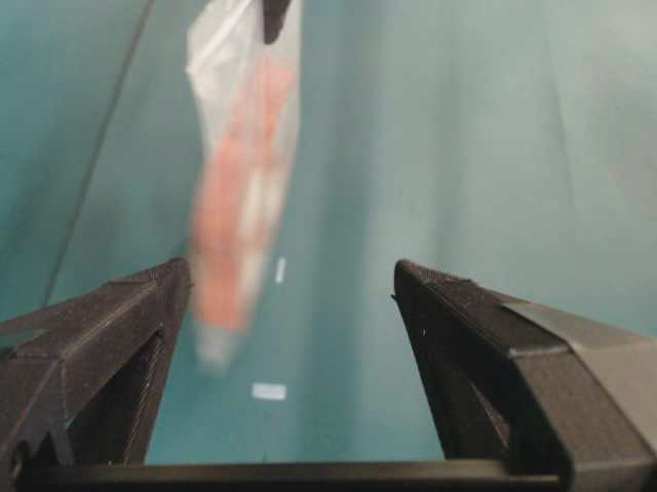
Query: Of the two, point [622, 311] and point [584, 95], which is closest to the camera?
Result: Point [622, 311]
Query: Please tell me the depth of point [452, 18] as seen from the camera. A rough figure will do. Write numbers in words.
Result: Five hundred forty-nine millimetres
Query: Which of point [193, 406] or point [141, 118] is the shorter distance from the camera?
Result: Point [193, 406]
